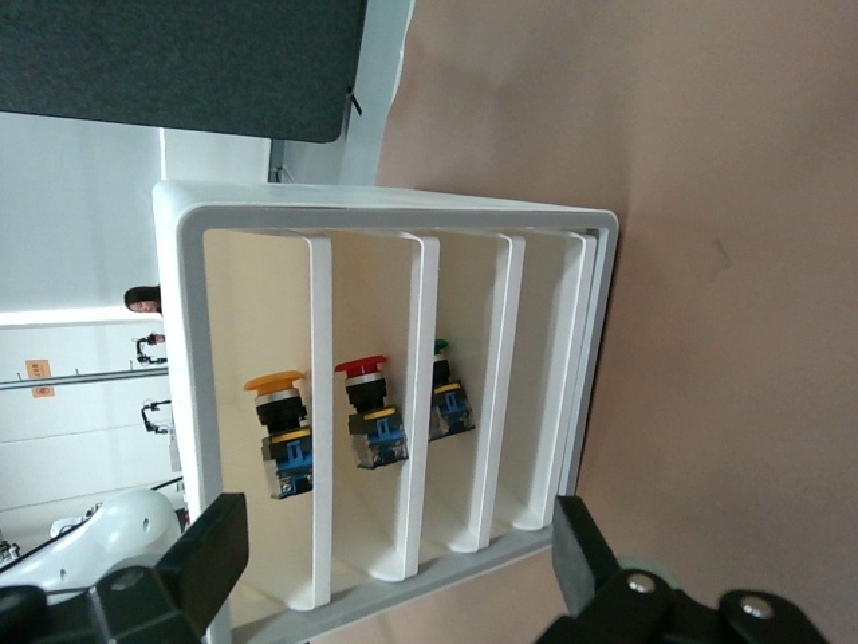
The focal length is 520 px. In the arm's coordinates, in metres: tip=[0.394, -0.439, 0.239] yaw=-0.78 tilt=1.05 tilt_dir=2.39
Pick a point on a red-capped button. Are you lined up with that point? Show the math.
Red-capped button: pixel (365, 417)
Spot straight below the gripper: (797, 408)
Offset right in the picture: about -0.188 m
Offset up in the picture: about -0.022 m
Picture right, in the arm's axes = (cos(yaw), sin(yaw)) = (cos(-0.78), sin(-0.78)) = (0.711, -0.703)
Picture up, in the arm's axes = (-sin(yaw), cos(yaw)) = (0.703, 0.711)
Move = offset right * picture right + offset up * picture up = -0.188 * (0.711, -0.703) + (-0.022) * (0.703, 0.711) = (-0.149, 0.117) m
New position = tip + move = (0.394, -0.439) + (-0.149, 0.117) = (0.245, -0.322) m
Length of the move = sqrt((-0.149)^2 + 0.117^2) = 0.189 m
Lined up (within 0.02 m)? 0.189 >= 0.02, so no
